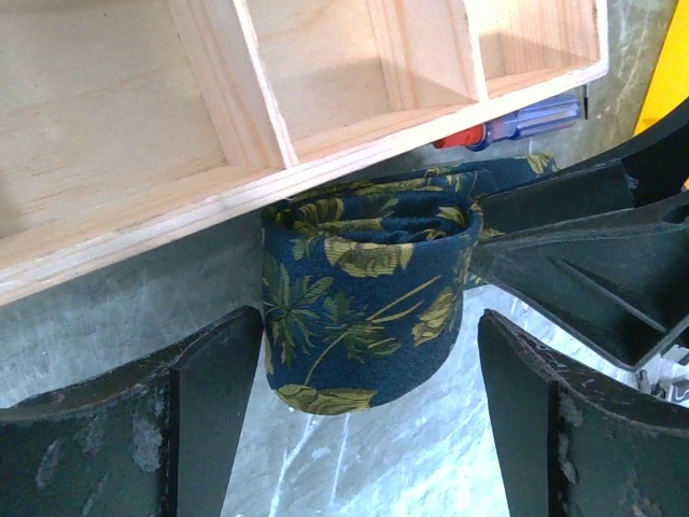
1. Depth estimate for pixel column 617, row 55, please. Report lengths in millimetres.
About 280 mm.
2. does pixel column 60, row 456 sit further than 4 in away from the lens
no
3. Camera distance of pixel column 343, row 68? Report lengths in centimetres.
Pixel column 343, row 68 sits about 18.2 cm away.
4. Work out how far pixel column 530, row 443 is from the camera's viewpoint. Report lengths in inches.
Estimated at 3.6 in.
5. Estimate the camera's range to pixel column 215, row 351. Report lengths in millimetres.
I'd estimate 113 mm.
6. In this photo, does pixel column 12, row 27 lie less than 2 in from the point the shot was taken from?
no
